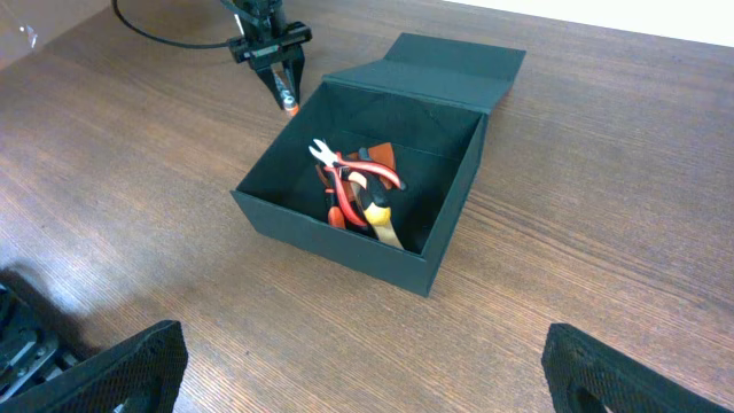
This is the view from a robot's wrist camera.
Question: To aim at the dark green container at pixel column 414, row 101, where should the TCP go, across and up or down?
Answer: The move is 5.4 cm to the right and 0.5 cm up.

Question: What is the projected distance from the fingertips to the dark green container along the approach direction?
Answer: About 34.8 cm.

